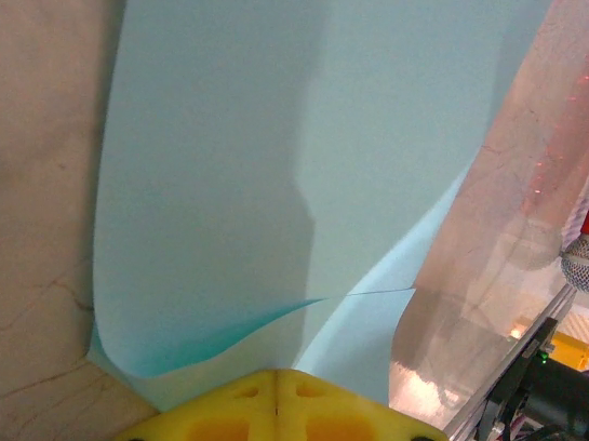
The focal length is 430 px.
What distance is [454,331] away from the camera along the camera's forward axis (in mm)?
198

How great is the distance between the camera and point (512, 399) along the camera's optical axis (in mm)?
402

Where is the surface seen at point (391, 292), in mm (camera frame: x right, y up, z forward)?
(28, -21, 124)

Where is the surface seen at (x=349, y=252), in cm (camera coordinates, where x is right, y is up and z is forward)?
(1.3, -0.7, 9.9)

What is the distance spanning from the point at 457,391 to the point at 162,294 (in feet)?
0.797

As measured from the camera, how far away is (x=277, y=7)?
60mm

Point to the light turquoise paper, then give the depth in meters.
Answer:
(255, 134), 0.065 meters

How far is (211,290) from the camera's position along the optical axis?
6.9 cm

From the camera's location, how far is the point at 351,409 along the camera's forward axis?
7.1cm

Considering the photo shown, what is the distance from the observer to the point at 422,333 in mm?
163

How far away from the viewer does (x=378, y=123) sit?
3.54 inches

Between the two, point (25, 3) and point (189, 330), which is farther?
point (189, 330)

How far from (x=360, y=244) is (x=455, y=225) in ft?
0.211

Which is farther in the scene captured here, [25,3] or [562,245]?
[562,245]

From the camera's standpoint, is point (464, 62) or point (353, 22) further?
point (464, 62)

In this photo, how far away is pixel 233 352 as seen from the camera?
79 mm
